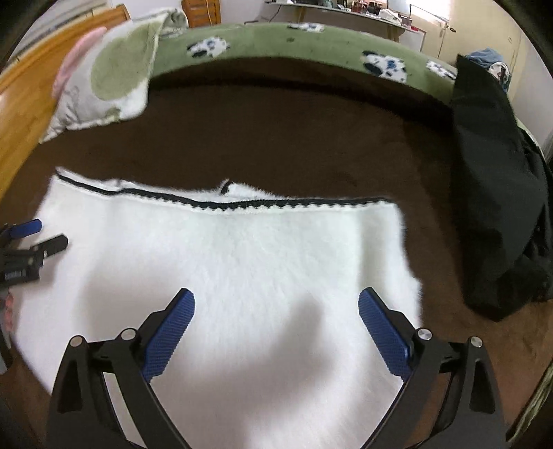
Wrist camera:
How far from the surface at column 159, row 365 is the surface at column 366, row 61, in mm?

About 494 mm, straight-line.

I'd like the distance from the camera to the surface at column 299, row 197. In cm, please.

About 22.6 cm.

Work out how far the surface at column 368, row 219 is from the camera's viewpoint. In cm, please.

18.4 cm.

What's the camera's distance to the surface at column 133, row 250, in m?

Estimated at 0.181 m.

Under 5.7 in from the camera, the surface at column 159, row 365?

Yes

